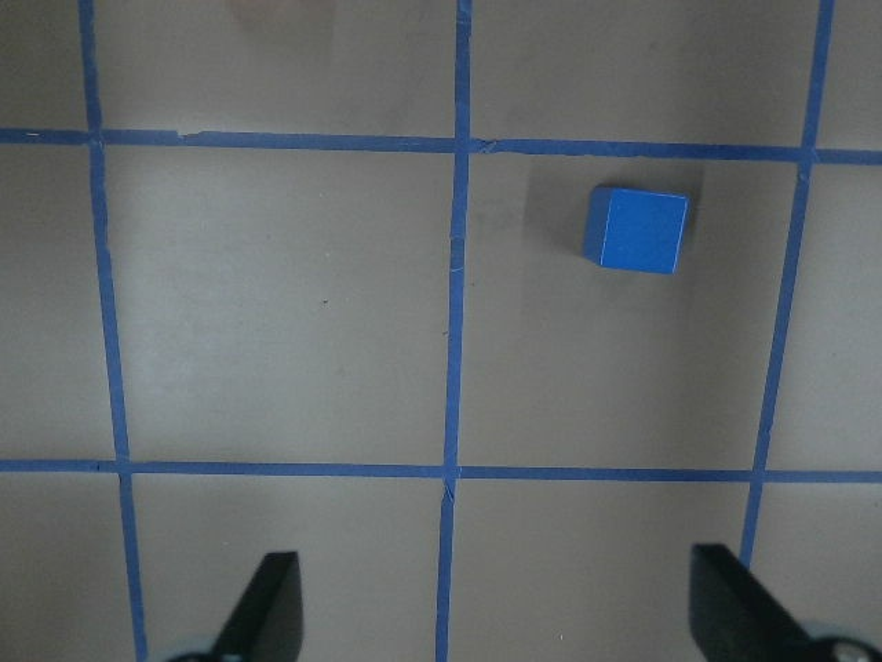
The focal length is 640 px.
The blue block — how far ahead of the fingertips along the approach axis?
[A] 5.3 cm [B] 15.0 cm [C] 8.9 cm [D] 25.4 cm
[D]
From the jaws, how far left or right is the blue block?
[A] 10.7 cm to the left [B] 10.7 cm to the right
[B]
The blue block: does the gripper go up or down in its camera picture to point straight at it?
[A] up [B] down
[A]
